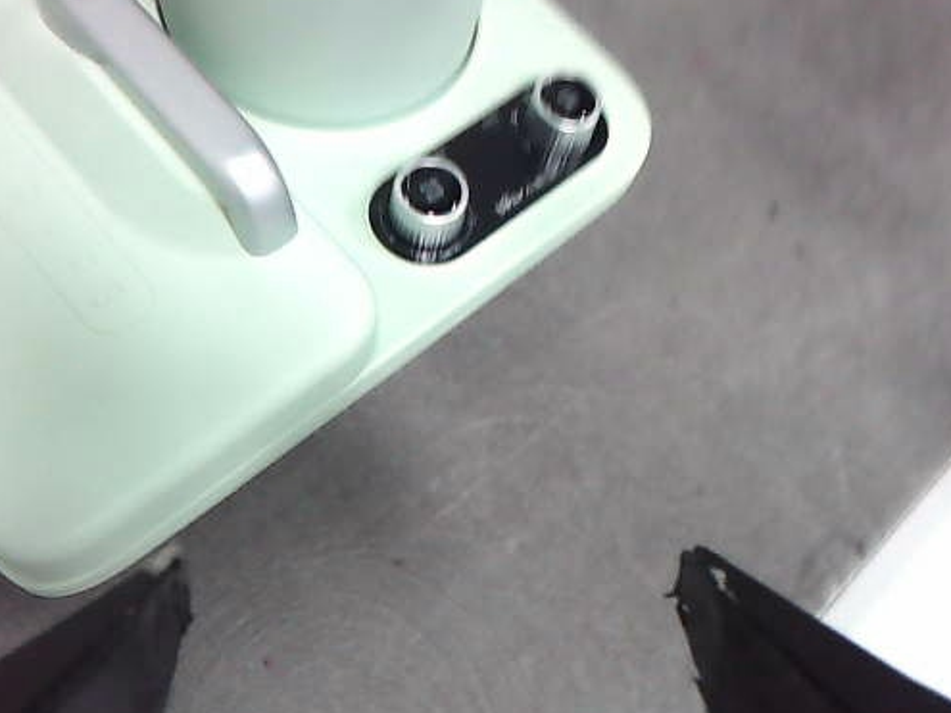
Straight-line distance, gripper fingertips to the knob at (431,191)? 26.9 cm.
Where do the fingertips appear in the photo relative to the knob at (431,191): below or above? Below.
